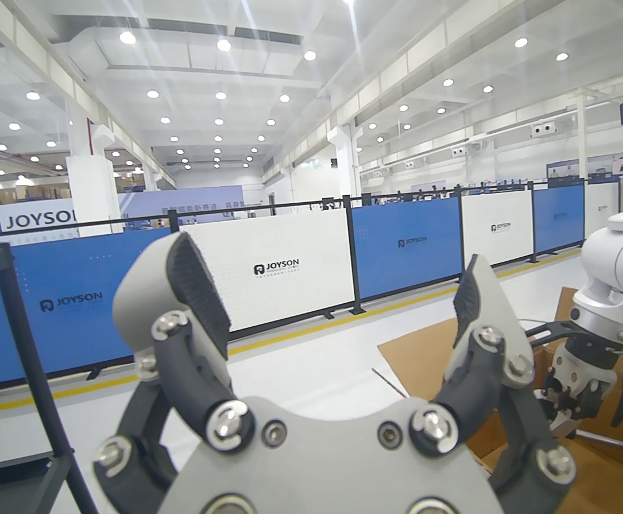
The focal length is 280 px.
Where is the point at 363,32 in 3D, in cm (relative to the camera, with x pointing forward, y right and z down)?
(543.7, 108.0, -483.0)

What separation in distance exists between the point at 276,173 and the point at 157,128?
3368 mm

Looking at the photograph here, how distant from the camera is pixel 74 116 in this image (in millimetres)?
5222

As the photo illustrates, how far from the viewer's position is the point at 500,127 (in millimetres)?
6753

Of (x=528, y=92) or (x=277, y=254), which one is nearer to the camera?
(x=277, y=254)

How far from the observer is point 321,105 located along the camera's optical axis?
24.969ft

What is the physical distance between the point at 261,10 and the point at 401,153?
201.97 inches

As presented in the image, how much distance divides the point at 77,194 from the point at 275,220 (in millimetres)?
4442

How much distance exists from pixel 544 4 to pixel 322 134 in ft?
18.93

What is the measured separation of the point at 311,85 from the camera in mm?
6890

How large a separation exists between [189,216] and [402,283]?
2.14 m

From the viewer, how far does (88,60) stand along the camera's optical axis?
507.8 cm

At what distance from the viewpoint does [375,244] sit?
271.7 centimetres

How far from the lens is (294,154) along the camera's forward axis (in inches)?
315.64

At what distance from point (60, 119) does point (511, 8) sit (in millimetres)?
8976

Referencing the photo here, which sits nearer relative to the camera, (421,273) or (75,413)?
(75,413)

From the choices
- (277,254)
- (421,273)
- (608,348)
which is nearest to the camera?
(608,348)

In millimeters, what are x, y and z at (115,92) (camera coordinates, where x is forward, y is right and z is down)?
(6045, -4451, -3710)

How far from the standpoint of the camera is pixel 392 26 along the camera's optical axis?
17.491ft

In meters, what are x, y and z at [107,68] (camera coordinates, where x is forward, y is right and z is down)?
(5.397, -4.200, -3.835)

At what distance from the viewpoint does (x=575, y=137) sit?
5.49 m

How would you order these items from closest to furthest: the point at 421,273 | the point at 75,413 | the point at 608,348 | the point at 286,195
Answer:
1. the point at 608,348
2. the point at 75,413
3. the point at 421,273
4. the point at 286,195

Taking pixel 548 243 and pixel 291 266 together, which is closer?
pixel 291 266
